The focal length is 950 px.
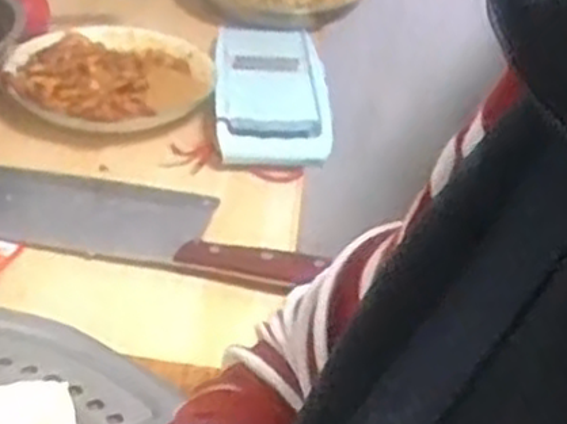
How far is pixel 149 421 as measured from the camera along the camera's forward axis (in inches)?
21.48

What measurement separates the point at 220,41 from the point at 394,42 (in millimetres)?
388

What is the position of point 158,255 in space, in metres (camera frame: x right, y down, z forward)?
(-0.095, 0.033, 0.714)

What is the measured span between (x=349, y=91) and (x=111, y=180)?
55.8 centimetres

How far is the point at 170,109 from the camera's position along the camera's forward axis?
86.5cm

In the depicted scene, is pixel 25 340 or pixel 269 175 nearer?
pixel 25 340

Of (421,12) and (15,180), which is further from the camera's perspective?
(421,12)

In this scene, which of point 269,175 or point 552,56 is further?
point 269,175

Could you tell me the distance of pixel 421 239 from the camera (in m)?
0.26

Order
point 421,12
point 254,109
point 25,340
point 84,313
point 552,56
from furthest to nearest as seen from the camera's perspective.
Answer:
point 421,12 → point 254,109 → point 84,313 → point 25,340 → point 552,56

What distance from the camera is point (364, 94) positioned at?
1315 millimetres

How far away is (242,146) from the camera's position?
83.0 cm

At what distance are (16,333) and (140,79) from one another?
0.37 meters

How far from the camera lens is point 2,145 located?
0.84 m

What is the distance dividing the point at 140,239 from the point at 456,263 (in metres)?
0.52

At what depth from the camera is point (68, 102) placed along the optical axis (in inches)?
34.53

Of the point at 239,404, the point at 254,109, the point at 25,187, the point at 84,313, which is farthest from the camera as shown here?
the point at 254,109

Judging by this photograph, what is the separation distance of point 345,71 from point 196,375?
0.76 meters

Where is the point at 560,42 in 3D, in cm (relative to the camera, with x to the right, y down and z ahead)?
(5.1, -3.1, 17.7)

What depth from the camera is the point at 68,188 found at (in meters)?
0.80

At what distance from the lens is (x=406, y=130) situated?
1.40m

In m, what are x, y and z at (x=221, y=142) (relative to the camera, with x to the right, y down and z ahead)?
(-0.053, -0.059, 0.825)

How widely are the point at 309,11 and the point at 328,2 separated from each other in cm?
3.6
